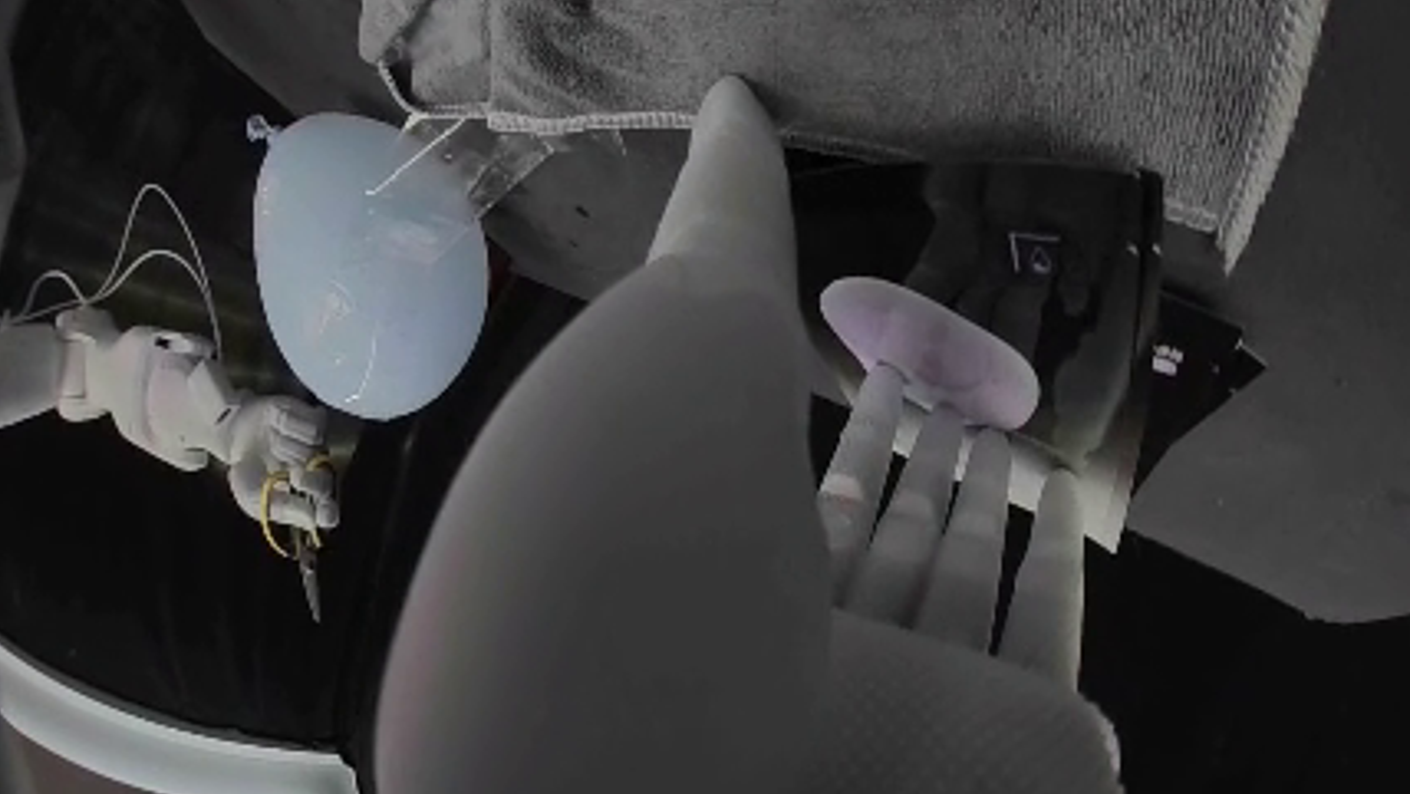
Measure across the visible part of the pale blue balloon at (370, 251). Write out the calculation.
Physical size ≈ 17.1 cm
Edge pixels: (370, 120), (370, 416)
Size in the image = 416 - 120 = 296 px
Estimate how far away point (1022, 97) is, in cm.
6.7
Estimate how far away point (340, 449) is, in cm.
108.2
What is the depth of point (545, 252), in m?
0.390
